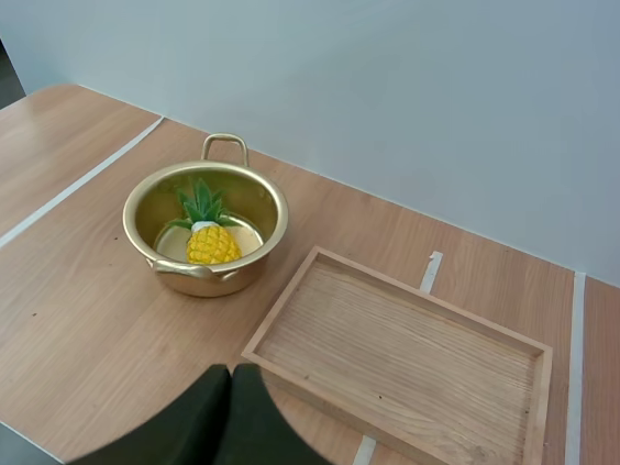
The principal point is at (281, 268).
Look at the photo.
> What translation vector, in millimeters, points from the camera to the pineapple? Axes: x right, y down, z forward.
[-70, -23, 425]
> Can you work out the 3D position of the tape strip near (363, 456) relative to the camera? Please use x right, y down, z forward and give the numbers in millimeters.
[68, 159, 357]
